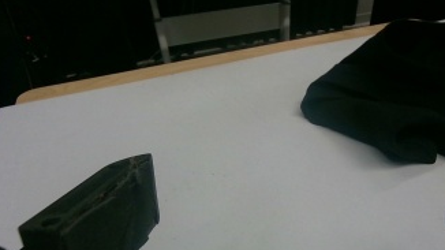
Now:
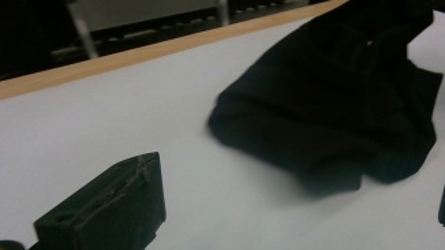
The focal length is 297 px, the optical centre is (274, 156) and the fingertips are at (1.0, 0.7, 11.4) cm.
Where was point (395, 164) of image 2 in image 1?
out of view
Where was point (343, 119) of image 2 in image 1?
[420, 106]
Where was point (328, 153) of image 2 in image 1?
[411, 124]
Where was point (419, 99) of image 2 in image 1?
out of view
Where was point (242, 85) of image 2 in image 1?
[332, 76]
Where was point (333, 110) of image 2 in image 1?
[411, 98]
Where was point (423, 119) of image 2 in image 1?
out of view
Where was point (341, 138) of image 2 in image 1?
[423, 114]
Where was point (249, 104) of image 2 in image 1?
[337, 91]
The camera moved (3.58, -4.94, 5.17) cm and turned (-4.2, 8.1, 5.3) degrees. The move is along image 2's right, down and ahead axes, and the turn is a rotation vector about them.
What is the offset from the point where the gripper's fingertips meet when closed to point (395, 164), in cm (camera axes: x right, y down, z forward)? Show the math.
Match in image 1: out of view, so can't triangulate
Depth by eye ≈ 22.8 cm
Right of the camera = (x − centre x) × depth ÷ focal length = (395 − 274) × 22.8 ÷ 297 = 9.3 cm
Down from the camera = (y − centre y) × depth ÷ focal length = (164 − 156) × 22.8 ÷ 297 = 0.6 cm
From the fingertips = (right, down, depth) − fingertips = (9.3, 0.6, 22.8) − (1.0, 0.7, 11.4) = (8.3, -0.1, 11.4) cm
Is that point where the fingertips would close? no
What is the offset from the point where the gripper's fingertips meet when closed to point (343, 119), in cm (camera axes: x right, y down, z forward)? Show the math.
Match in image 1: (420, 106)
Lens distortion: small
With the camera's turn undone = (420, 106) rotated by (4.2, -8.1, -5.3) degrees = (367, 76)
Disparity in y = 76 − 119 = -43 px
Pixels from centre = 76 − 156 = -80 px
Depth = (focal length × move down − pixels from centre × move ahead) ÷ disparity = (297 × (-4.94) − (-80) × 5.17) ÷ (-43) = (-1467.18 − (-413.6)) ÷ (-43) = -1053.58 ÷ (-43) = 24.5 cm
Right of the camera = (x − centre x) × depth ÷ focal length = (343 − 274) × 24.5 ÷ 297 = 5.7 cm
Down from the camera = (y − centre y) × depth ÷ focal length = (119 − 156) × 24.5 ÷ 297 = -3.1 cm
From the fingertips = (right, down, depth) − fingertips = (5.7, -3.1, 24.5) − (1.0, 0.7, 11.4) = (4.7, -3.8, 13.1) cm
Is that point where the fingertips would close? no
